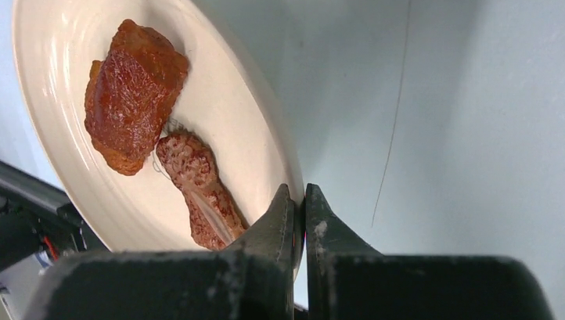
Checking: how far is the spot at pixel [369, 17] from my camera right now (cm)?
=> 15.0 cm
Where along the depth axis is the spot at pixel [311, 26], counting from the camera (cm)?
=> 16.7 cm
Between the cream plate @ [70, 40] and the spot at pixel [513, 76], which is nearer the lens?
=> The spot at pixel [513, 76]
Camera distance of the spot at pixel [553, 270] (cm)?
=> 15.1 cm
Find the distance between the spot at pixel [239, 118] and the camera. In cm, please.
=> 14.9 cm
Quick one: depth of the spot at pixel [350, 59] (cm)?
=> 16.3 cm
